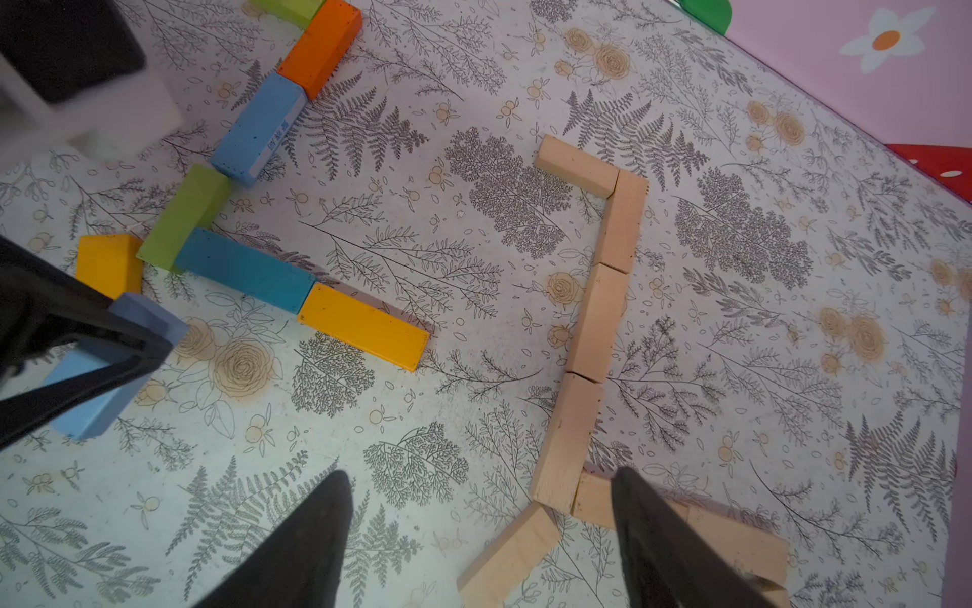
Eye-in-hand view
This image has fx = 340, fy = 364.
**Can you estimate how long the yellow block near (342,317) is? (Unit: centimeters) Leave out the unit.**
9.1

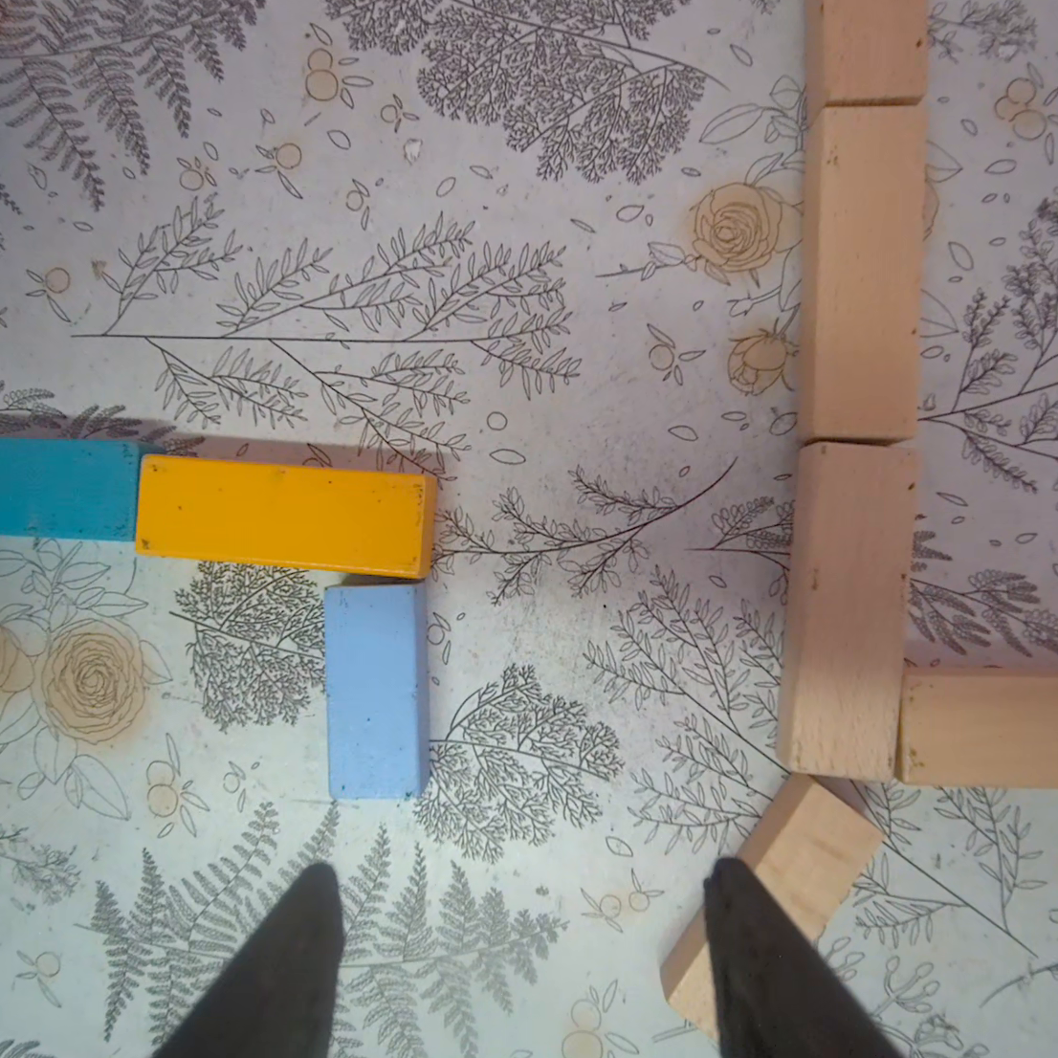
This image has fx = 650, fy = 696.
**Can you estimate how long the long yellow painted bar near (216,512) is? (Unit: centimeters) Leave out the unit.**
9.3

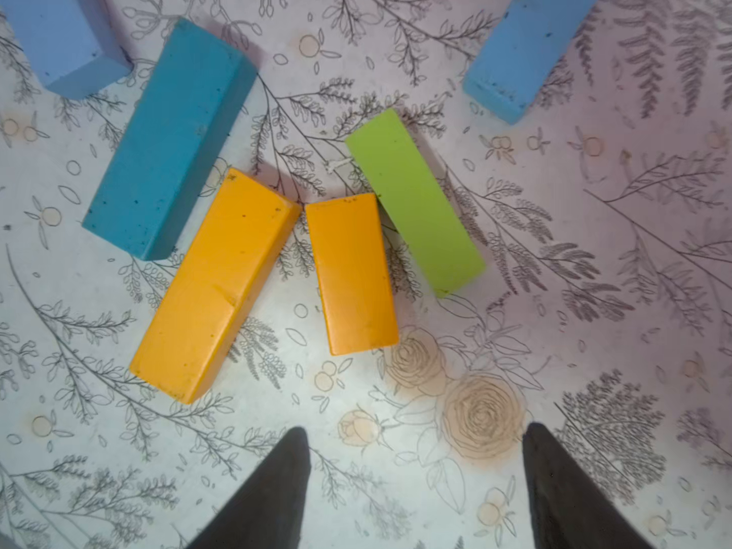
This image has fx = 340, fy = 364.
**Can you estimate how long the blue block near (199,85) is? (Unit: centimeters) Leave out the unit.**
8.9

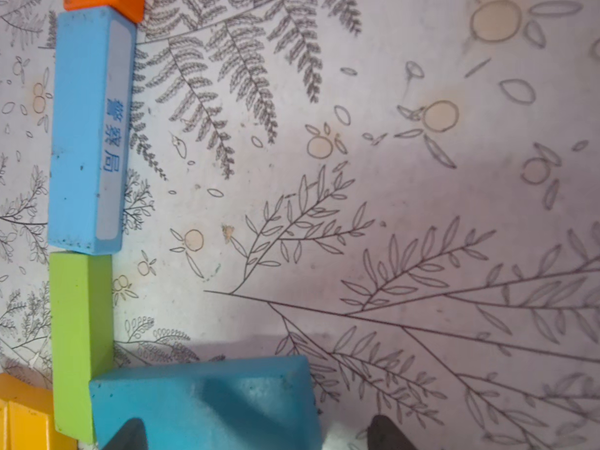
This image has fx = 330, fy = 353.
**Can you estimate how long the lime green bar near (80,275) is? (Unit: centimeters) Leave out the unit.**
7.4

